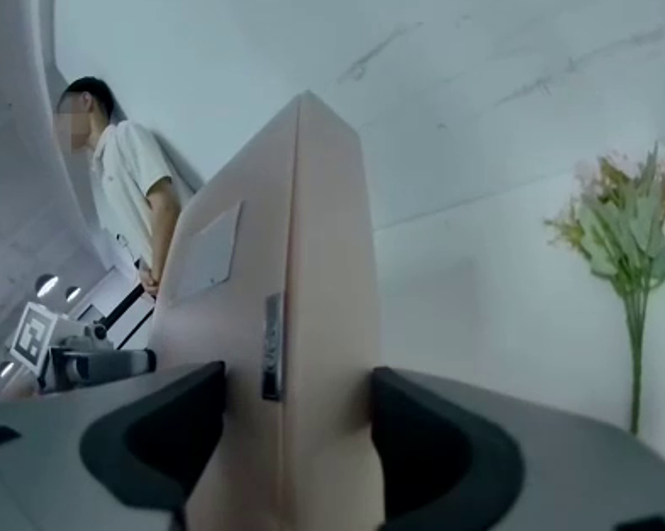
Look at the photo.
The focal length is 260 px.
The distance from the camera to the surface at 477,80 is 284 mm.
The camera sees the surface at 70,289 at a depth of 4370 mm.
From where the picture was taken, the surface at 226,75 is about 416 mm away.
The surface at 207,41 appears at a camera distance of 365 mm.
In this image, the depth of the surface at 231,44 is roughly 360 mm.
From the look of it, the surface at 255,53 is 363 mm from the camera.
